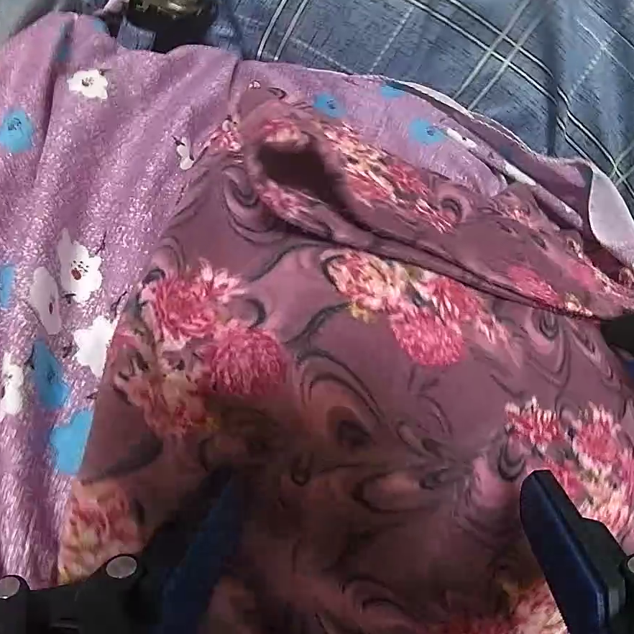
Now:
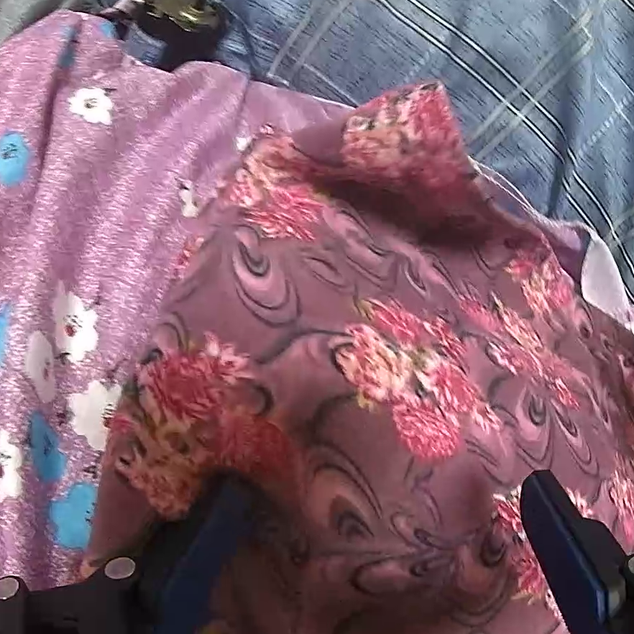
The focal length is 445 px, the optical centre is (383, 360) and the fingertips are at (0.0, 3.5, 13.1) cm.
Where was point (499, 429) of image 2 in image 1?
[507, 340]
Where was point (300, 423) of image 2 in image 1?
[294, 333]
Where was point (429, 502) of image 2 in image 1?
[436, 411]
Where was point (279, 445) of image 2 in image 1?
[274, 356]
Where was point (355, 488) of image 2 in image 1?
[355, 397]
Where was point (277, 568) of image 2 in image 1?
[277, 485]
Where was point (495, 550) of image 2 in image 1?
[514, 462]
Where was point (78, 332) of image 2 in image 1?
[84, 276]
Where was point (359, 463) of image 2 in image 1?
[357, 372]
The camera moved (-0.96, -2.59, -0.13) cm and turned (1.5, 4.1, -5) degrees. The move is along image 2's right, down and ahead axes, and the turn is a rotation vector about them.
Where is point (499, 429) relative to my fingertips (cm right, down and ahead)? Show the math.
In image 1: (507, 340)
Lens distortion: small
Without the rotation = (507, 340) rotated by (-1.5, -4.1, 5) degrees = (474, 361)
Disparity in y = 361 - 429 = -68 px
Pixels from centre = 361 - 360 = 1 px
Depth = (focal length * move down - pixels from centre * move ahead) / disparity = (445 * (-2.59) - 1 * (-0.13)) / (-68) = (-1152.55 - (-0.13)) / (-68) = -1152.42 / (-68) = 16.9 cm
Right of the camera: about 4.6 cm
Down from the camera: about 2.7 cm
Offset = (right, down, depth) - fingertips = (4.6, 2.7, 16.9) - (0.0, 3.5, 13.1) = (4.6, -0.8, 3.8) cm
Would closing now pinch that exact spot? no
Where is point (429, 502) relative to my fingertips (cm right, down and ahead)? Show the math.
In image 1: (436, 411)
Lens distortion: too large to triangulate
Estimated depth: about 13.5 cm
Right of the camera: about 1.5 cm
Down from the camera: about 4.5 cm
Offset = (right, down, depth) - fingertips = (1.5, 4.5, 13.5) - (0.0, 3.5, 13.1) = (1.5, 1.0, 0.4) cm
Would closing now pinch that exact spot? maybe
